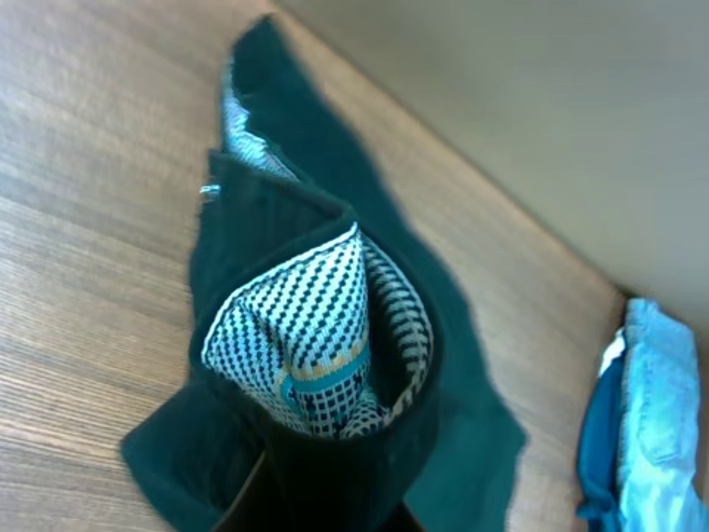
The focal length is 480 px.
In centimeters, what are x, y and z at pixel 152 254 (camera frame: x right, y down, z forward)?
(-14.4, -0.8, 33.3)

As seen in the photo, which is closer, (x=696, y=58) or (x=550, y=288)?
(x=696, y=58)

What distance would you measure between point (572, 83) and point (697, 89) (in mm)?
82

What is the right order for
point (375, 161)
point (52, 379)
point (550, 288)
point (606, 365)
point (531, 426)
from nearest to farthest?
point (52, 379), point (375, 161), point (531, 426), point (550, 288), point (606, 365)

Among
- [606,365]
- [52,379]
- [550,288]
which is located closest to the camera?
[52,379]

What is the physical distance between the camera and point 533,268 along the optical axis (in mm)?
607

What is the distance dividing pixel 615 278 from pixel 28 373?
0.71m

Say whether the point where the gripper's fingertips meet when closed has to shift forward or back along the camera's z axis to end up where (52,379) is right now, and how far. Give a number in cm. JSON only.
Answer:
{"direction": "forward", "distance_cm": 19.6}

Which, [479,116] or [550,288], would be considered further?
[550,288]

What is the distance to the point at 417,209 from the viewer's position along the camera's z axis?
19.37 inches

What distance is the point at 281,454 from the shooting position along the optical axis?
7.4 centimetres

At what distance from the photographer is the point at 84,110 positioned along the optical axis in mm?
312

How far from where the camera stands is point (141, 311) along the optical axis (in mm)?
326

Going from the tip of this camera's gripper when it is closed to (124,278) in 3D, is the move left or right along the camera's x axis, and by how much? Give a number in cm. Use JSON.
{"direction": "left", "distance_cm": 15.2}

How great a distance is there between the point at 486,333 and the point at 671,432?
14.79 inches

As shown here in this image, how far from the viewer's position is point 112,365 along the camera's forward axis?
0.31 metres

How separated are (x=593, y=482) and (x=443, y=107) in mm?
511

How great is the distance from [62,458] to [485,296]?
428 mm

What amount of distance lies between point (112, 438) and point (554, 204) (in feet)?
1.66

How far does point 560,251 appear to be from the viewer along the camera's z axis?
0.65 m

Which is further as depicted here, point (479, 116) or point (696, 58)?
point (479, 116)

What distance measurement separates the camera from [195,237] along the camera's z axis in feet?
1.16

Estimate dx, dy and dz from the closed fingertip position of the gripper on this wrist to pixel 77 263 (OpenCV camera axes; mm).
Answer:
(-176, -35, 209)

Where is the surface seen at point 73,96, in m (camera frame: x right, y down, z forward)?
(-0.189, -0.113, 0.308)

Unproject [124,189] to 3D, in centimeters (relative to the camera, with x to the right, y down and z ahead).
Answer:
(-16.0, -5.3, 32.5)

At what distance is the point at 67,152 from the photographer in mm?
304

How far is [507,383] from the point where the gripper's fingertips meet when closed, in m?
0.51
